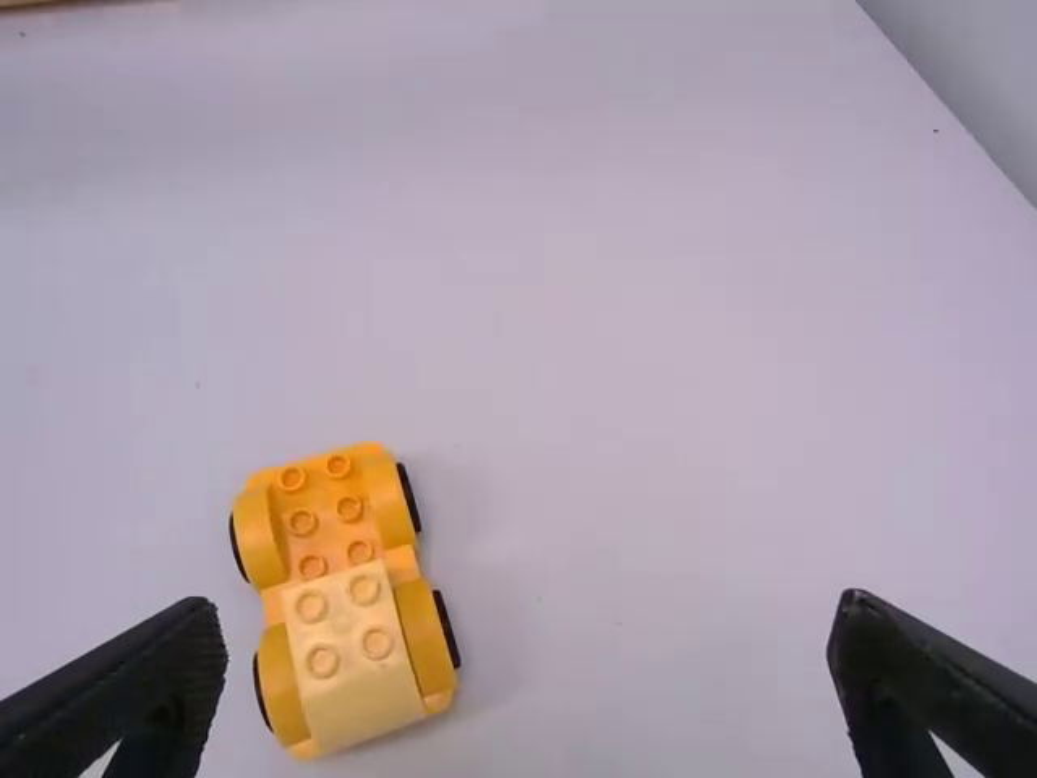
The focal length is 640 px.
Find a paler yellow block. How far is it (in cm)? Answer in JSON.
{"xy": [352, 628], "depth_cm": 18.5}
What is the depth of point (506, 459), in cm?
25.4
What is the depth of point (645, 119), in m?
0.349
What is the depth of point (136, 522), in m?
0.231
